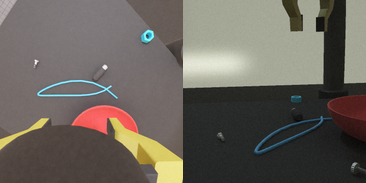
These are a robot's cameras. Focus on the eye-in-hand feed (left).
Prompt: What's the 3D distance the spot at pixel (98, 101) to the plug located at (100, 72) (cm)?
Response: 9.4

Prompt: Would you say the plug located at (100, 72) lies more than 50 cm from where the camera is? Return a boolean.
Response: False

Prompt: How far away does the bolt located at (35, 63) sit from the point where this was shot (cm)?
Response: 26.0

